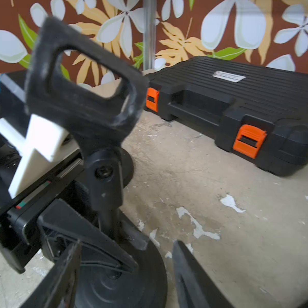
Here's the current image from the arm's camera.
proximity winner the surface at (167,129) vs the surface at (167,217): the surface at (167,217)
proximity winner the surface at (167,89) vs the surface at (213,41): the surface at (167,89)
proximity winner the surface at (30,173) vs the surface at (294,226): the surface at (30,173)
the surface at (194,26) depth from viewpoint: 23.5 inches
dist the surface at (167,89) to the surface at (294,226): 11.8 inches
the surface at (30,173) ↔ the surface at (167,129) distance: 13.2 inches
